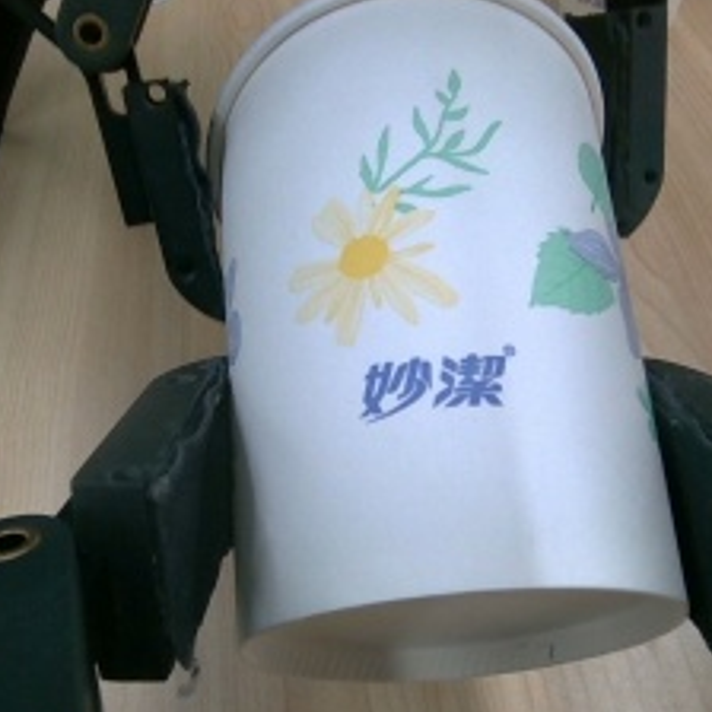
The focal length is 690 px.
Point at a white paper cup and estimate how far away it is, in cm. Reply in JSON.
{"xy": [456, 538], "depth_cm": 6.3}
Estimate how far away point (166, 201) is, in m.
0.114
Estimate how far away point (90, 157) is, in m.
0.313
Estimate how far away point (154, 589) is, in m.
0.065
